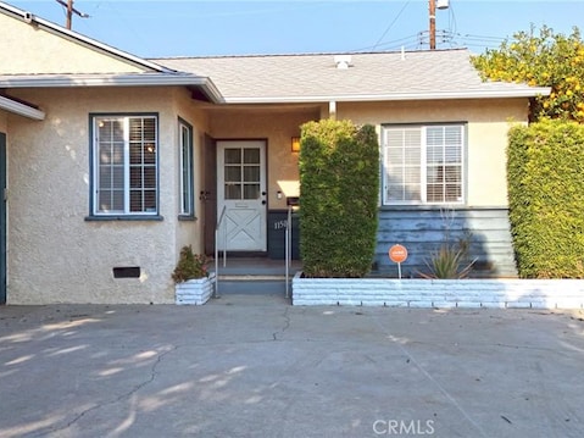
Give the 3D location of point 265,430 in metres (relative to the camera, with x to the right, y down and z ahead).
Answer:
(-0.18, 1.38, 3.44)

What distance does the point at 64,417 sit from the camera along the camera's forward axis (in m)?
3.62

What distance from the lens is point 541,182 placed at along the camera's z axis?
26.1 feet

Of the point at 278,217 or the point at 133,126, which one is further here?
the point at 278,217

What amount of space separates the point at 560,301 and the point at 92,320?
654 cm

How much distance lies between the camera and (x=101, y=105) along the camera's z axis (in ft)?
26.2

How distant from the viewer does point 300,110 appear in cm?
1011

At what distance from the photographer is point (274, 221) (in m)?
10.8

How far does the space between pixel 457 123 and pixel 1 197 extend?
24.6 feet

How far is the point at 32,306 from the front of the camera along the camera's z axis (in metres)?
7.81

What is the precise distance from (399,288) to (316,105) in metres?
3.67

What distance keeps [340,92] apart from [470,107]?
87.7 inches

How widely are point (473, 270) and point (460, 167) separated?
1.77 metres

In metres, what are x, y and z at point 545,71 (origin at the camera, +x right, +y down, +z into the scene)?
(4.87, -2.83, 10.22)

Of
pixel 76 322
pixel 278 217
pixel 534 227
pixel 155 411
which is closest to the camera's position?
pixel 155 411

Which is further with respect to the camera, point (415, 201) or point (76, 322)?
point (415, 201)

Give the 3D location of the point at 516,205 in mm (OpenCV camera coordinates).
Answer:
(3528, -211, 8359)

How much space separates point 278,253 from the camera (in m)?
10.7

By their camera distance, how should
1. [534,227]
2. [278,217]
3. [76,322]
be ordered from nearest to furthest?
1. [76,322]
2. [534,227]
3. [278,217]

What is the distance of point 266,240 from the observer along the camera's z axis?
10.8m

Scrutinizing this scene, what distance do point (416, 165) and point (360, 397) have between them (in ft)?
19.4

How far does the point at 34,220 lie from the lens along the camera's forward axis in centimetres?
803

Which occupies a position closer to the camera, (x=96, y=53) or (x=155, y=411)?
(x=155, y=411)
